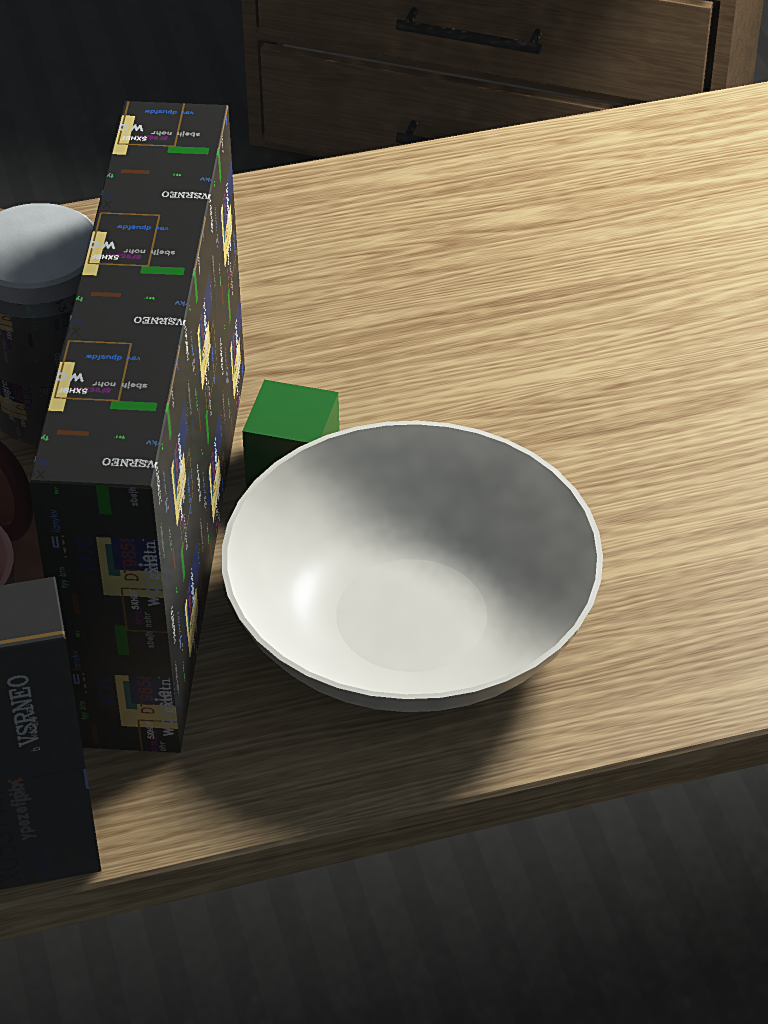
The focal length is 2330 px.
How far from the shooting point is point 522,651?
120.4 cm

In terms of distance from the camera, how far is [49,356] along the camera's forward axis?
50.13 inches

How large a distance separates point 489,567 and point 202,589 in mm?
155

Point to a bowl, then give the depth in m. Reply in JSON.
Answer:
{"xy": [412, 564], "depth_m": 1.258}

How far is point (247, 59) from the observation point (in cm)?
256.3

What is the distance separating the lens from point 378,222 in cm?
147.0

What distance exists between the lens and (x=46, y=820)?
108.6 cm

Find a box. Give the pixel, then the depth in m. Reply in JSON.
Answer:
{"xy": [144, 425], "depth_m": 1.065}

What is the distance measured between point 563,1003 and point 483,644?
721 mm

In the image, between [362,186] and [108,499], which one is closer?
[108,499]

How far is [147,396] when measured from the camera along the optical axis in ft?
3.538

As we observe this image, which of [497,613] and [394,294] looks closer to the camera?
[497,613]

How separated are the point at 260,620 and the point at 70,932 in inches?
30.92

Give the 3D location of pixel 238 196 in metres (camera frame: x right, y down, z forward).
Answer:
(-0.093, -0.202, 1.489)

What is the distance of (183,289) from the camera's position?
3.712ft

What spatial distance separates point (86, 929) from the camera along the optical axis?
190.8 centimetres

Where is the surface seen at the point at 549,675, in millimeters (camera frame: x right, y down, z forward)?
(86, 85, 1209)

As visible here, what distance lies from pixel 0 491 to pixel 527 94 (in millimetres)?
1298

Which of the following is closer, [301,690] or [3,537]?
[3,537]
